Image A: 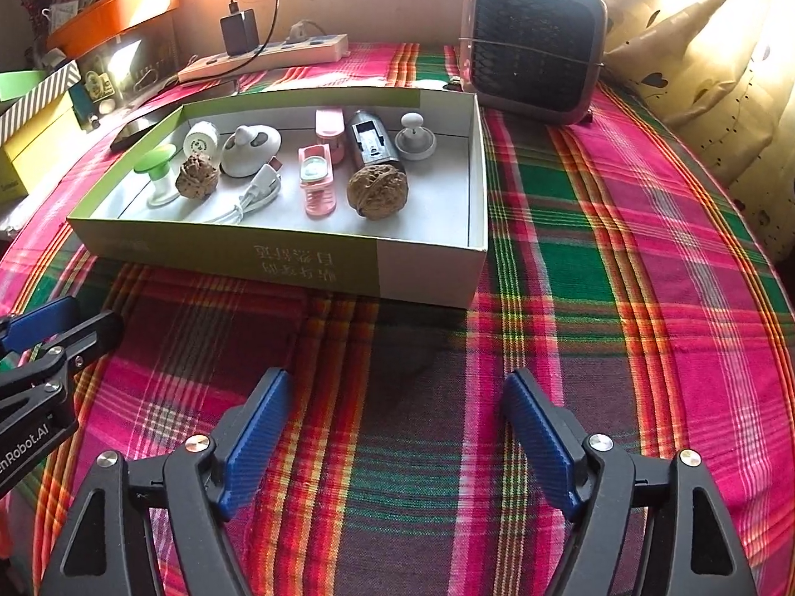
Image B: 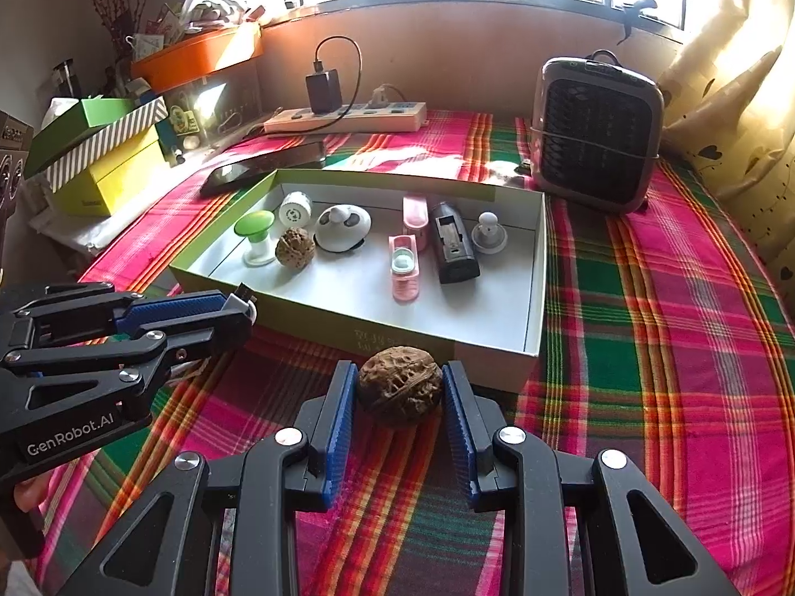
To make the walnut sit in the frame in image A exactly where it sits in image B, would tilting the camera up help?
yes
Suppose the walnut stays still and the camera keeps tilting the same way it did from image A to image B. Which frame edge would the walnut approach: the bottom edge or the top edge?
the bottom edge
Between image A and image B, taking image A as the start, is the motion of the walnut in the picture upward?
no
